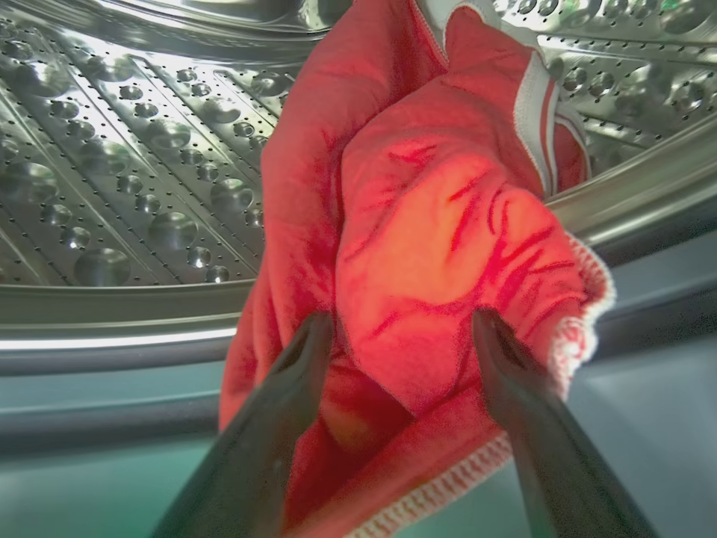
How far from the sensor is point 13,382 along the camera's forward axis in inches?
5.24

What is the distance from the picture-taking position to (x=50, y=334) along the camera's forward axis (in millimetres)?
143

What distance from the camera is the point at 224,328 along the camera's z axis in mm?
149

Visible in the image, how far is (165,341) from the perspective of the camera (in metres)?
0.14

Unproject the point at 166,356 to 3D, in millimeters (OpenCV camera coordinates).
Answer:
(-71, 33, 143)

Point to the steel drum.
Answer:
(110,150)

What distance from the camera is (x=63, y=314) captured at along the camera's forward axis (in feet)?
0.50

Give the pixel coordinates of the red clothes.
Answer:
[431, 225]

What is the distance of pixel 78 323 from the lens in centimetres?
15.0

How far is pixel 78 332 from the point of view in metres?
0.14

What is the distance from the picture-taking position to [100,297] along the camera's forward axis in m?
0.16

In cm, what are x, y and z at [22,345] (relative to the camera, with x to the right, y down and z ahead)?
(-11.9, 2.7, 13.8)
